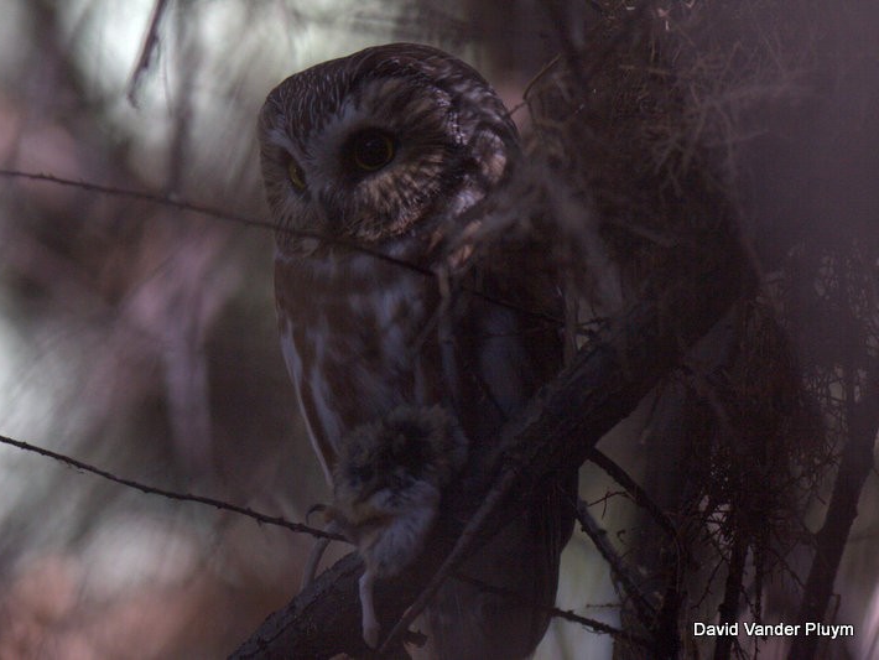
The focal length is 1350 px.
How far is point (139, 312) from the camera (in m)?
0.537
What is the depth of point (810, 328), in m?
0.360
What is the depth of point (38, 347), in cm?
52.8
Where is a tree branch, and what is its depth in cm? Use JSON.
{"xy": [536, 440], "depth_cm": 35.2}
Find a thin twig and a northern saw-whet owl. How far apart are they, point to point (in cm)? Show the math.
Thin twig: pixel (453, 555), depth ~ 33.9 cm
Northern saw-whet owl: pixel (417, 321), depth ~ 42.7 cm
Difference across the image ~ 6.0 cm
Depth difference = 42.7 - 33.9 = 8.8 cm
Distance = sqrt(difference across the image**2 + depth difference**2) = sqrt(6.0**2 + 8.8**2) = 10.7 cm
